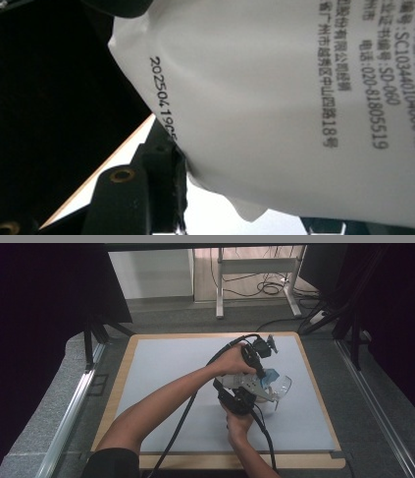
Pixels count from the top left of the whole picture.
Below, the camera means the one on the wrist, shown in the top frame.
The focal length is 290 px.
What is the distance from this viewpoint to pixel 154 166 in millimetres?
80

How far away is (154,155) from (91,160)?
1088mm

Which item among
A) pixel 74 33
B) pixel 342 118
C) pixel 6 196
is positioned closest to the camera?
pixel 342 118

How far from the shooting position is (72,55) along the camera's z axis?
1087 mm

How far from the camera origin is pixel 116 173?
0.08m

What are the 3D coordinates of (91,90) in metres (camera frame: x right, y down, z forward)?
(-0.447, -0.102, 1.129)

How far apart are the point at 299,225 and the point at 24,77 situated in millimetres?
990

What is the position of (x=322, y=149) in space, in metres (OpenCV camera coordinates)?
(0.024, 0.007, 0.061)

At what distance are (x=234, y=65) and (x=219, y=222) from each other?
222 mm

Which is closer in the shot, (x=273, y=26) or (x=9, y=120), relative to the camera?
(x=273, y=26)

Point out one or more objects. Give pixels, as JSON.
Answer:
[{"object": "white printed plastic pouch", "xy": [341, 83]}]

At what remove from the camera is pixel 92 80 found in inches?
44.95

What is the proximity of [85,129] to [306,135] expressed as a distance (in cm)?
112.6

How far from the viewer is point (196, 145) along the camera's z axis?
0.08m

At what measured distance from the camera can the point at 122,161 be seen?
17.25 inches

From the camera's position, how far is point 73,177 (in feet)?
3.33

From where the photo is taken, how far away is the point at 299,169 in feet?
0.21

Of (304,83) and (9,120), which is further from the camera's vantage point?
(9,120)
